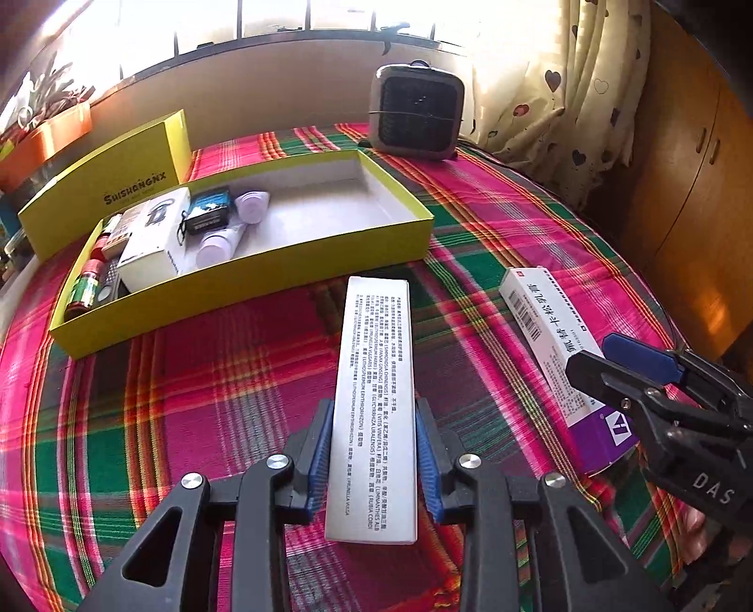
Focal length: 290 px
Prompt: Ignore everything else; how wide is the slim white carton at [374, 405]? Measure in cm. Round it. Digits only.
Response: 3

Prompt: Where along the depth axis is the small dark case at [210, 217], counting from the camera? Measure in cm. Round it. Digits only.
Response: 19

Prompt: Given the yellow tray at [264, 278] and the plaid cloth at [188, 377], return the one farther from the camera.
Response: yellow tray

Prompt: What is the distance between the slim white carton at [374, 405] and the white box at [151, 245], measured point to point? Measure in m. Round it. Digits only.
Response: 0.17

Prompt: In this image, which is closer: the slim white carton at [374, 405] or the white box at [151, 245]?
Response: slim white carton

